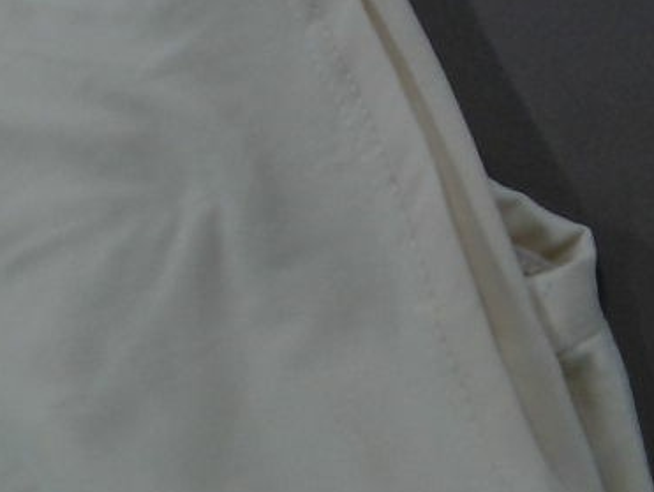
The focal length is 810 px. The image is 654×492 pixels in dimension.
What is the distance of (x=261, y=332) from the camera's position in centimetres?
21.8

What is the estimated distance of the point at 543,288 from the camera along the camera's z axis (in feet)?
0.607

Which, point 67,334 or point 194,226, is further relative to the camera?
point 67,334

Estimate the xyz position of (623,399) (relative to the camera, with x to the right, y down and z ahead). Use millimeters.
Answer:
(67, 35, 183)

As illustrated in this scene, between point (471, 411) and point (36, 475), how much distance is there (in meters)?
0.140

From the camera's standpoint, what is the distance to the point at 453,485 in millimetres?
196

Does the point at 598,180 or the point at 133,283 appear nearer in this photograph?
the point at 598,180

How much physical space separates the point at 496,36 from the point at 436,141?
2.9 centimetres

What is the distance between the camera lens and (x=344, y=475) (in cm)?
21.1

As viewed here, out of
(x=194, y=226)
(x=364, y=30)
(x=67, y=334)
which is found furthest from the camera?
(x=67, y=334)

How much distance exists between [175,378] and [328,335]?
0.048 metres

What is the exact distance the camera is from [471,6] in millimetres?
194

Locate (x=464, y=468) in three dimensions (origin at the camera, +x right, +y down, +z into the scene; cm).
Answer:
(3.2, 5.2, 19.4)

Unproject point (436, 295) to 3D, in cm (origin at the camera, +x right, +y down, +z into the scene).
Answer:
(2.6, 1.2, 19.3)

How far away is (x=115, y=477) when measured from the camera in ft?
0.789

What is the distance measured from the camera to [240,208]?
0.218 metres

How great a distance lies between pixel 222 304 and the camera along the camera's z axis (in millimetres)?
222

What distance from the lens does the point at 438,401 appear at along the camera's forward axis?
193 mm

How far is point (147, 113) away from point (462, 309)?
103 millimetres

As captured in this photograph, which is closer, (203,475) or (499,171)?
(499,171)

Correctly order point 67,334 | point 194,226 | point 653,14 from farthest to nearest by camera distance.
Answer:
point 67,334, point 194,226, point 653,14

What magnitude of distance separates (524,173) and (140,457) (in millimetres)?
133
